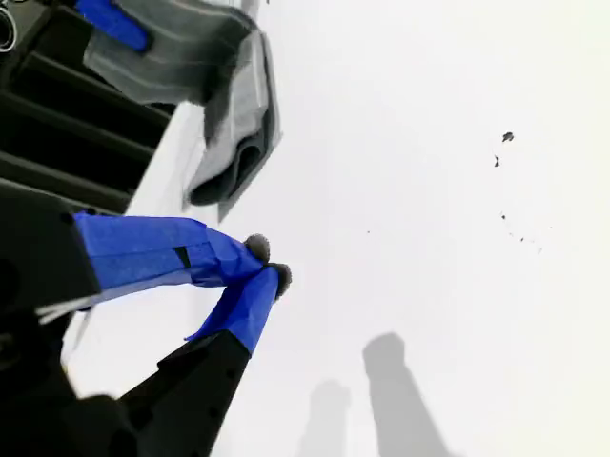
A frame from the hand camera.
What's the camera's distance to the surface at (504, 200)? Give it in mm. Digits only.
138
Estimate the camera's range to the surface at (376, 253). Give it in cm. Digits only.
18.0
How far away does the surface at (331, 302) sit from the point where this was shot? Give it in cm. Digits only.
19.6
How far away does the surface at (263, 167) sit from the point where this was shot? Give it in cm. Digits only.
30.6
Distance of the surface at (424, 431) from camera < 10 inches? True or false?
True.
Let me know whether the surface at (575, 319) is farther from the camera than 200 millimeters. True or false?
False.
